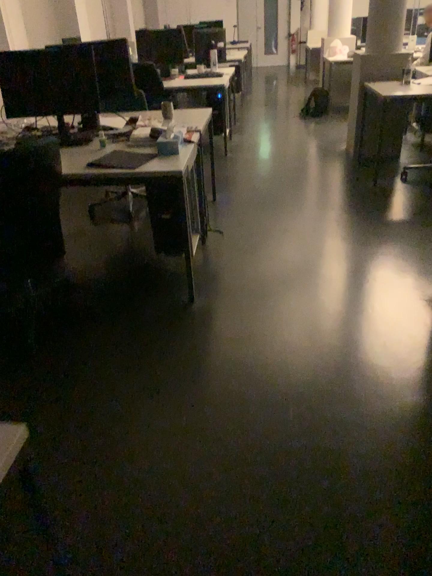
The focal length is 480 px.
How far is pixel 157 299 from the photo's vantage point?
2.65 meters

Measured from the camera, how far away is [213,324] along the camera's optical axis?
2410mm

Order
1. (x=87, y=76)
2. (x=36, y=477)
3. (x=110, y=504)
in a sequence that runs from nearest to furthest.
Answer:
(x=110, y=504), (x=36, y=477), (x=87, y=76)

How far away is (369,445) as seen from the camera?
1681 millimetres

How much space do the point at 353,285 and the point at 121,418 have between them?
147 cm

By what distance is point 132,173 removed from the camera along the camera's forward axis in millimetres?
2354

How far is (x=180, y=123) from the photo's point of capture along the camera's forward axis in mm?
3189

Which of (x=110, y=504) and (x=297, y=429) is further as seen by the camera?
(x=297, y=429)

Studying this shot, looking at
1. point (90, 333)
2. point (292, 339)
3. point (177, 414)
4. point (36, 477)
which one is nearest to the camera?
point (36, 477)

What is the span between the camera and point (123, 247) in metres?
3.29

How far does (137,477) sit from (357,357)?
3.54ft

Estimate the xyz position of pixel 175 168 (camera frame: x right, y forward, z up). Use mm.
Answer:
(-199, 2393, 569)

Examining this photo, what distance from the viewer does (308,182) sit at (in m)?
4.34

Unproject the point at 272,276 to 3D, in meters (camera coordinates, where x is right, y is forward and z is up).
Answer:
(0.34, 2.80, 0.03)

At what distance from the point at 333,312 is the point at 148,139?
144cm

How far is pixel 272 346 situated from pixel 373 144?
3069mm

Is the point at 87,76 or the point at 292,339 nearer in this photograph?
the point at 292,339

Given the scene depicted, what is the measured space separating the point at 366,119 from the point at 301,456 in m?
3.81

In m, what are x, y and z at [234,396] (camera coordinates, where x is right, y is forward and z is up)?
(0.08, 1.94, -0.47)

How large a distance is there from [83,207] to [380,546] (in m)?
3.45

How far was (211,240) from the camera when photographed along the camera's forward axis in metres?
3.31

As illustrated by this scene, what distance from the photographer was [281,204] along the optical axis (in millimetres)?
3873

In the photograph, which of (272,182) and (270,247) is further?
(272,182)
